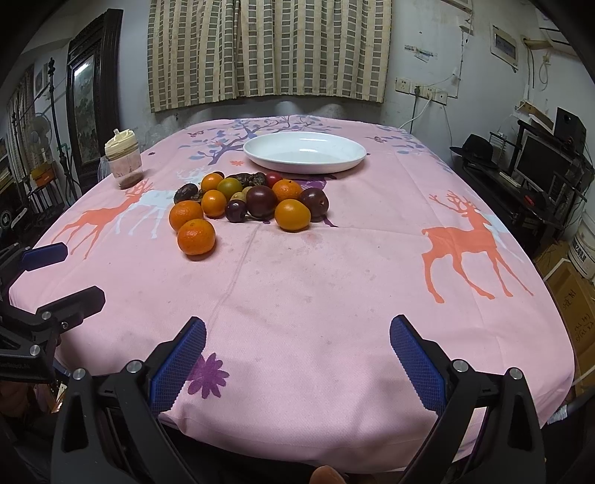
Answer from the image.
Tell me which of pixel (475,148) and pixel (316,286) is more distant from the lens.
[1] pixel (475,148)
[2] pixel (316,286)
[1] pixel (475,148)
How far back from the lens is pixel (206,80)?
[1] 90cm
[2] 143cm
[1] 90cm
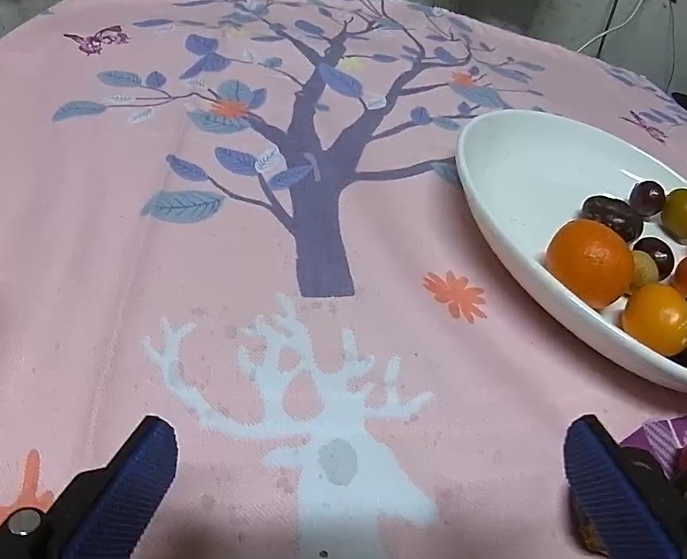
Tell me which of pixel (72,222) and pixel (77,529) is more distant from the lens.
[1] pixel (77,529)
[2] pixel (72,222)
[2] pixel (72,222)
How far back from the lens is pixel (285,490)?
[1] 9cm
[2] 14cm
[2] 14cm
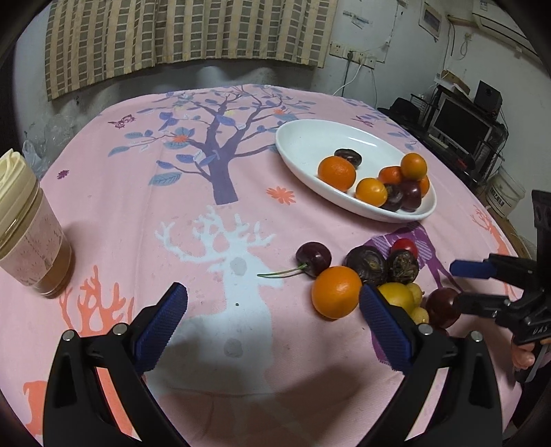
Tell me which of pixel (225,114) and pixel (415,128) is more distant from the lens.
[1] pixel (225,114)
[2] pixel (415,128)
[2] pixel (415,128)
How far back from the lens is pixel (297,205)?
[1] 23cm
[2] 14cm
[1] 23cm
